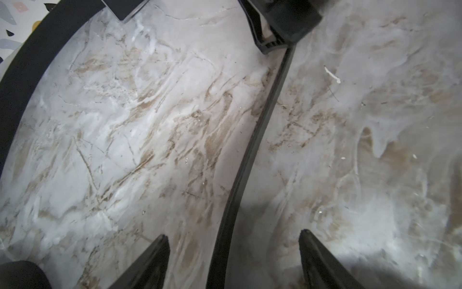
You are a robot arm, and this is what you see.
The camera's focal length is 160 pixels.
Distance the end effector must still advance to come level with the loose belt seen at (260, 130), in inches?
=> The remaining forward travel before the fingers are even with the loose belt seen at (260, 130) is 2.7 inches.
Does the loose belt seen at (260, 130) appear on the left or right relative to the tool tip?
=> With respect to the fingers, the loose belt seen at (260, 130) is located on the right.
